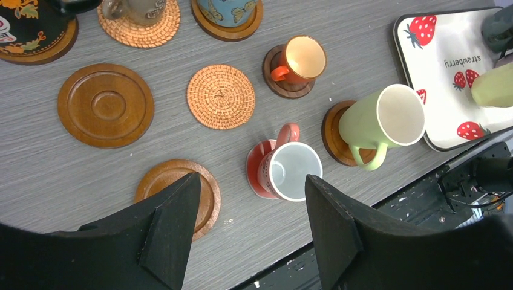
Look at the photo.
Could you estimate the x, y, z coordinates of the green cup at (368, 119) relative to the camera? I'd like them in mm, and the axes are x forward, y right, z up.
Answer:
(339, 145, 34)
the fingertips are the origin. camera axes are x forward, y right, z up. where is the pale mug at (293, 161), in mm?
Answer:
(191, 51, -2)
